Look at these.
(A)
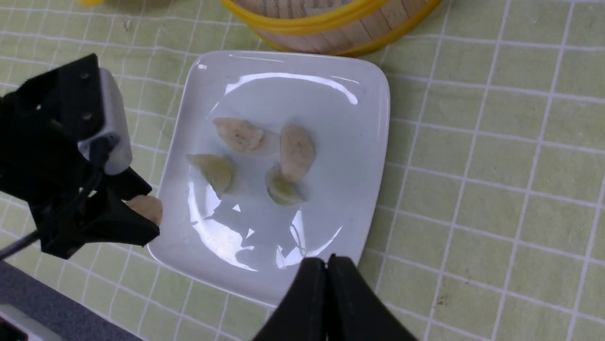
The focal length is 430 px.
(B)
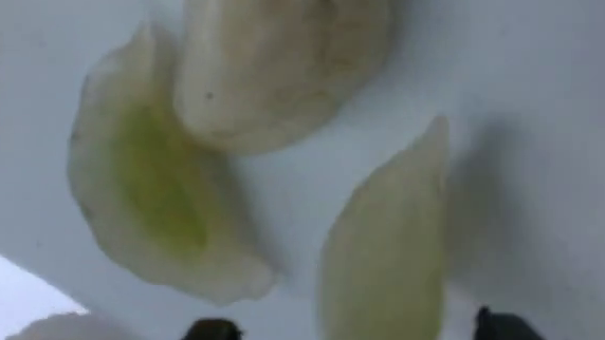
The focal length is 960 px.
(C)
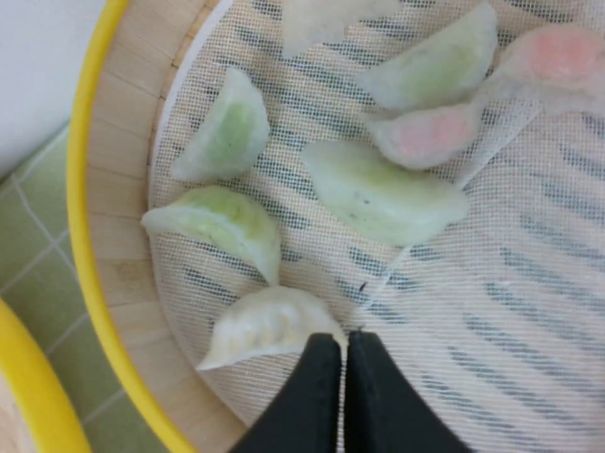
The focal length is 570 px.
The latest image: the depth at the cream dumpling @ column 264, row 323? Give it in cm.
20.9
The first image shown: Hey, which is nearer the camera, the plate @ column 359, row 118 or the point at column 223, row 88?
plate @ column 359, row 118
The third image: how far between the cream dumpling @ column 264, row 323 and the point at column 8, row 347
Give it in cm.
8.4
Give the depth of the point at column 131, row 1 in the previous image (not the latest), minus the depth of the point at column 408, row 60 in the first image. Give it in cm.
-22.7
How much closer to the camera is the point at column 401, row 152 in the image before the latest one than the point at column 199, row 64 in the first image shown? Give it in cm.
30.2
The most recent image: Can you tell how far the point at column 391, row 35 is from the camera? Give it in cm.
20.0
